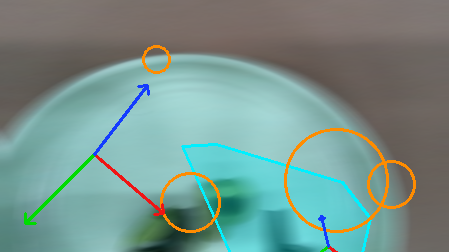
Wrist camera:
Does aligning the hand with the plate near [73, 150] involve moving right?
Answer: no
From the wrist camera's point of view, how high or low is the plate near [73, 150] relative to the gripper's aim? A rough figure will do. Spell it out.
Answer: four centimetres up
